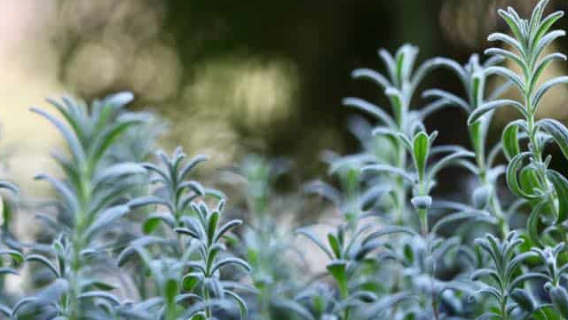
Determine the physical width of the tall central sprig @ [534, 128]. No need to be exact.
23 mm
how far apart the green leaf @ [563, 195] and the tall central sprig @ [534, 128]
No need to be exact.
17 mm
